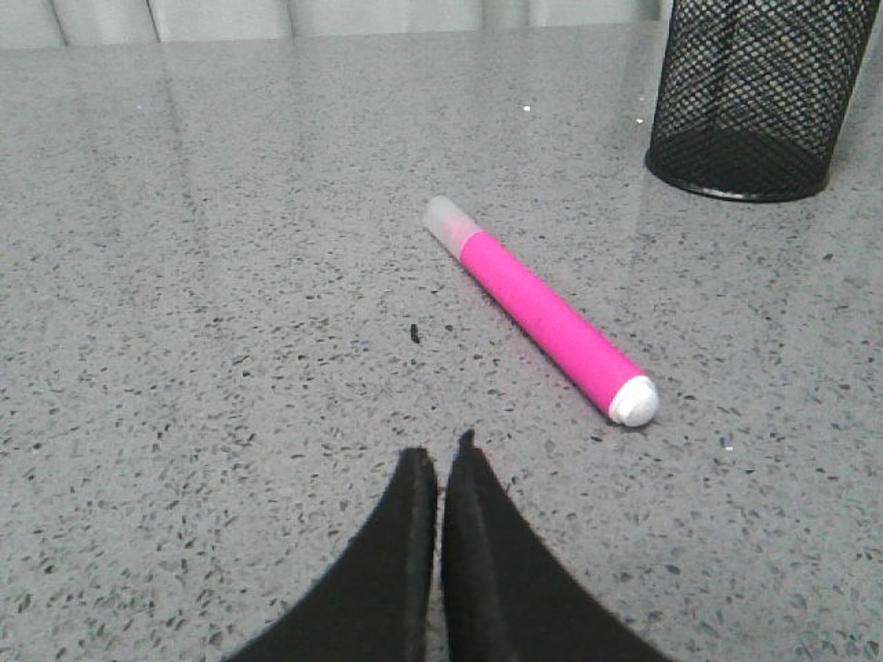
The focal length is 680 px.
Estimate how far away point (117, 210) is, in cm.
30.6
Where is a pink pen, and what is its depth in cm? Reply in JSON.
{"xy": [541, 308], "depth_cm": 21.5}
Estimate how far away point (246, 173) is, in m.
0.337
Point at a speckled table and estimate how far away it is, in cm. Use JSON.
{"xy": [209, 276], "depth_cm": 25.8}
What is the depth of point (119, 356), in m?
0.219
